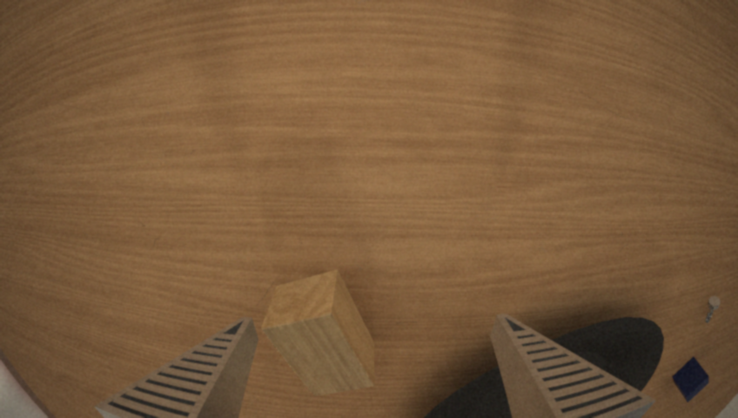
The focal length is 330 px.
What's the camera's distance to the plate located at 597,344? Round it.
approximately 6 inches

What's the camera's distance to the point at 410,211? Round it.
approximately 5 inches

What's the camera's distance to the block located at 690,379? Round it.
approximately 7 inches

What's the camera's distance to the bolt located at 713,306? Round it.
approximately 6 inches

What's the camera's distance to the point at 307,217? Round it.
approximately 5 inches

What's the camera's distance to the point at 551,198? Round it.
approximately 5 inches

